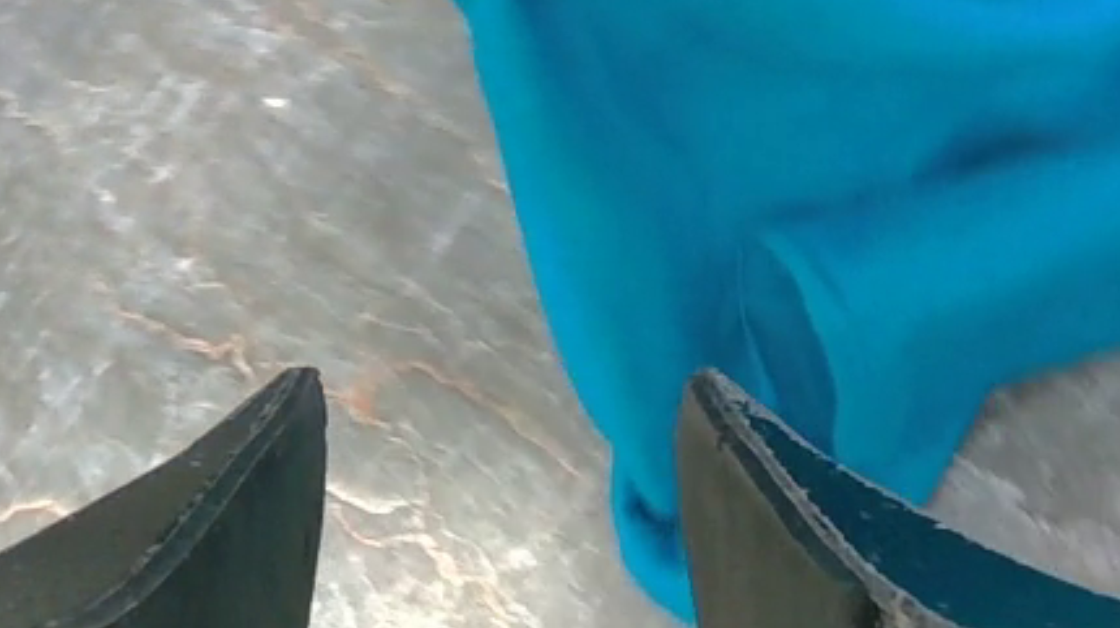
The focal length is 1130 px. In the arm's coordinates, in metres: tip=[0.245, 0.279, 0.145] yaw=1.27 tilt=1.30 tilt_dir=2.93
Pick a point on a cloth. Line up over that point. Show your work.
Cloth: pixel (965, 95)
Spot straight below the gripper: (678, 545)
Error right in the picture: about 0.077 m
Error up in the picture: about 0.092 m
Picture right, in the arm's axes = (cos(yaw), sin(yaw)) = (cos(1.27), sin(1.27)) = (0.296, 0.955)
Picture up, in the arm's axes = (-sin(yaw), cos(yaw)) = (-0.955, 0.296)
Move = error right * picture right + error up * picture up = 0.077 * (0.296, 0.955) + 0.092 * (-0.955, 0.296) = (-0.065, 0.101) m
Target = tip + move = (0.245, 0.279) + (-0.065, 0.101) = (0.180, 0.380) m
Distance to move = sqrt((-0.065)^2 + 0.101^2) = 0.120 m
Lined up to begin with (within 0.02 m)? 0.120 >= 0.02, so no
